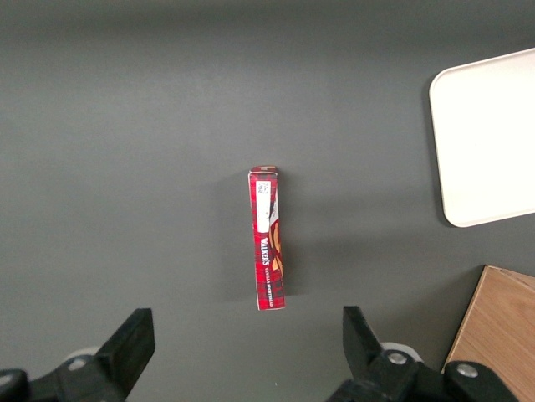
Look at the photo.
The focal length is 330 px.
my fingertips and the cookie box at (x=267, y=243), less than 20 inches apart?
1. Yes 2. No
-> 1.
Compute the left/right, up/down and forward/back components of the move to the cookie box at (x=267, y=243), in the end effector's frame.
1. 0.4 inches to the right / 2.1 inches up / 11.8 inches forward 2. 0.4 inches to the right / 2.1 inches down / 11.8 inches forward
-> 2.
